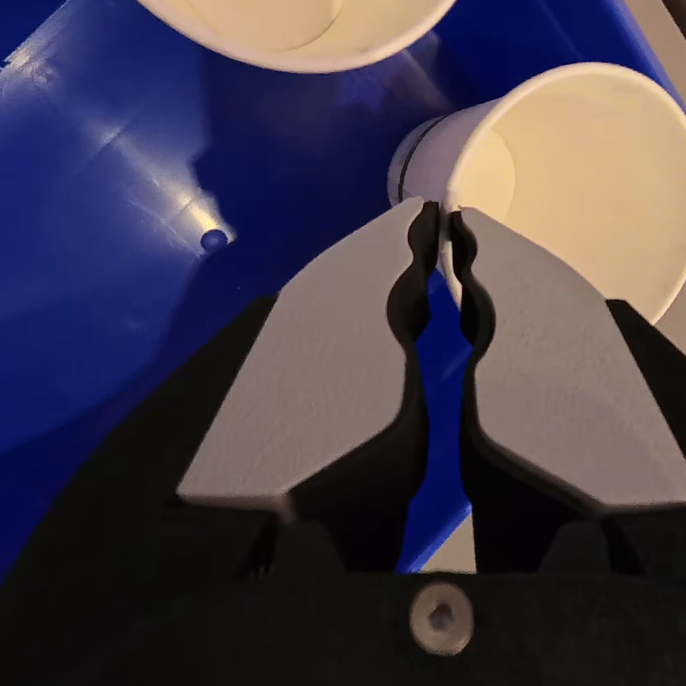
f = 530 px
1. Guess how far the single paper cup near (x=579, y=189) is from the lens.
6.5 inches
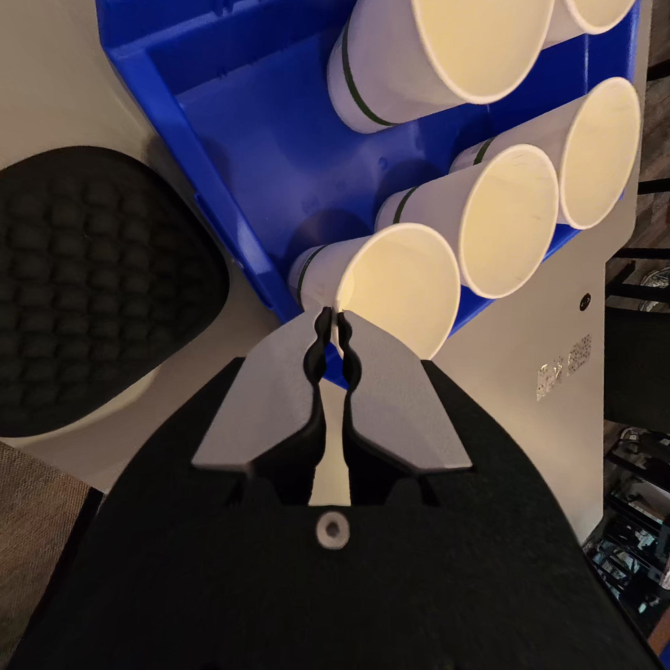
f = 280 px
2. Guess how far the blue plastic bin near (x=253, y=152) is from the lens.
7.8 inches
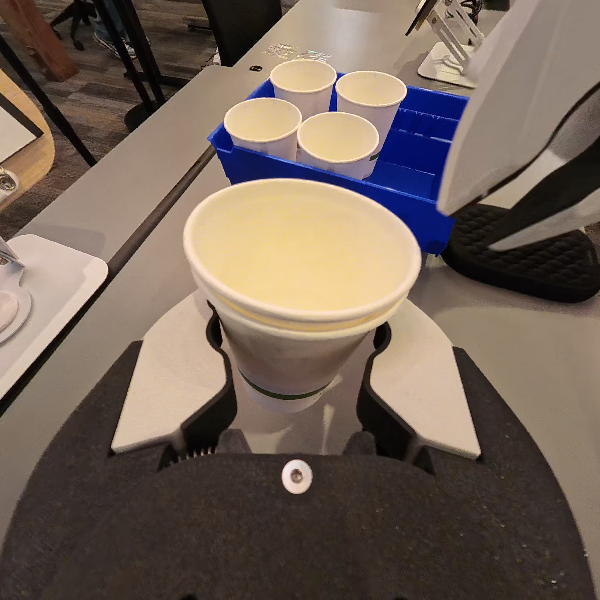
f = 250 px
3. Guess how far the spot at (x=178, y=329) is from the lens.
3.6 inches
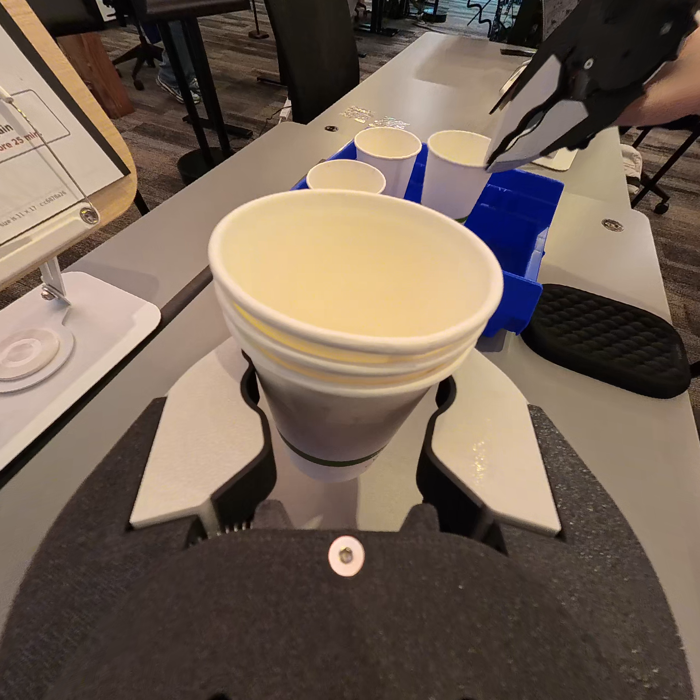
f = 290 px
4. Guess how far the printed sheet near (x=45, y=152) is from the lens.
8.4 inches
